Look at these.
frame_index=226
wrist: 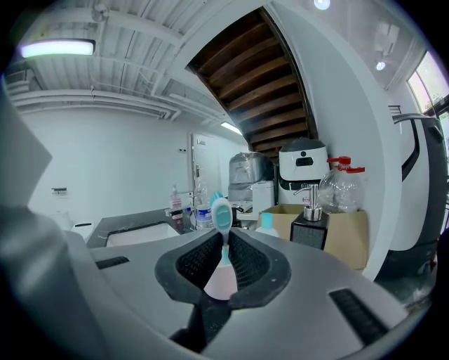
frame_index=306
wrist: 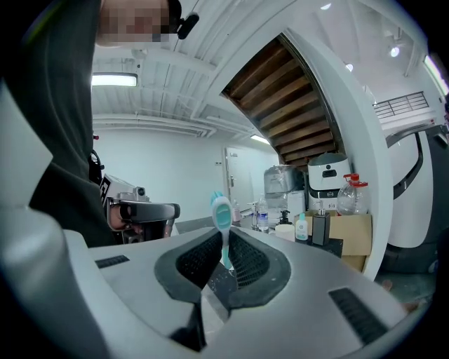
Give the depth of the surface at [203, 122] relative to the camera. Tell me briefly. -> Looks like 2.40 metres.
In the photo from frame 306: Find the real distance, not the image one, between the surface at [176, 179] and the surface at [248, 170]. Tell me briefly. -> Around 2.30 metres.
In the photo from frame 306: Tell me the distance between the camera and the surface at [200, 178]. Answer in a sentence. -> The camera is 2.63 metres from the surface at [200, 178].
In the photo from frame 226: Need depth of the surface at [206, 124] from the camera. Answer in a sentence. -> Its depth is about 3.00 metres.
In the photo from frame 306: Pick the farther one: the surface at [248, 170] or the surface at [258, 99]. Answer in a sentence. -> The surface at [248, 170] sits farther back.
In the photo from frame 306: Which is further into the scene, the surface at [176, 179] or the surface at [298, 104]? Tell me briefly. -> Looks like the surface at [176, 179].
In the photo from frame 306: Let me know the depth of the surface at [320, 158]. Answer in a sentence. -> It's roughly 1.00 metres from the lens.
